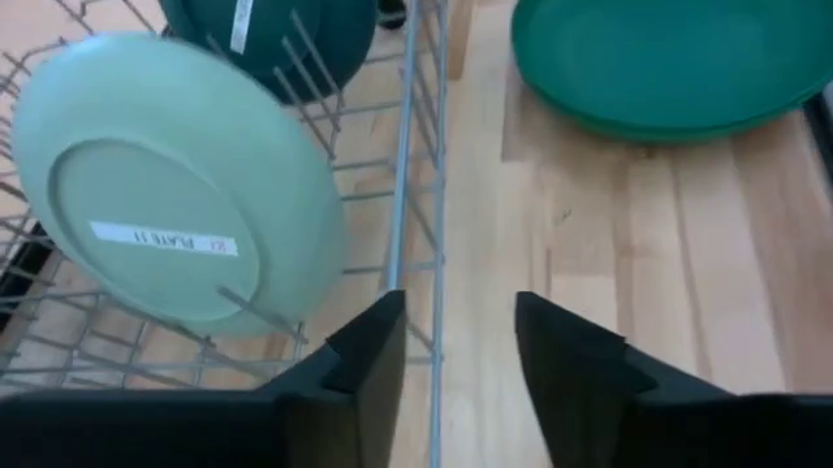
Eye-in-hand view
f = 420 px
Which is positioned closer to the gripper's fingertips, the teal plate @ (x=180, y=190) or the top green plate @ (x=655, y=64)?
teal plate
For the large dark green glossy plate @ (x=212, y=24) to end up at the top green plate @ (x=655, y=64), does it shift right or left?
right
Answer farther or closer: relative to the camera, which way must the large dark green glossy plate @ (x=212, y=24) move to reach the teal plate @ (x=180, y=190)?
closer
